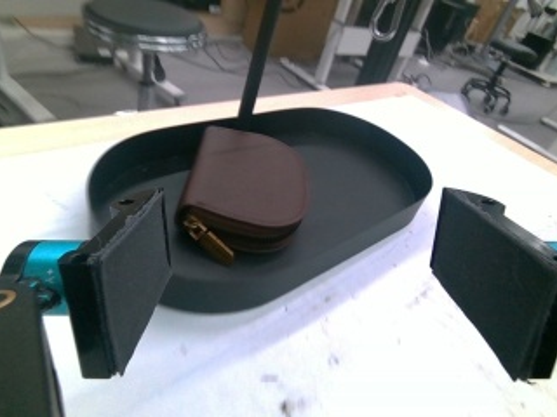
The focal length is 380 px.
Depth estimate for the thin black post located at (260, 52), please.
~28.8 cm.
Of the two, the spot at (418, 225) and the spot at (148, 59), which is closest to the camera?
The spot at (418, 225).
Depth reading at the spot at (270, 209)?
~24.9 cm.
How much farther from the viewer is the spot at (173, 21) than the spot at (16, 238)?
~78.4 cm.
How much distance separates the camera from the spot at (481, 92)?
~301.4 cm.
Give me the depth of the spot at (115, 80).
~177.3 cm.
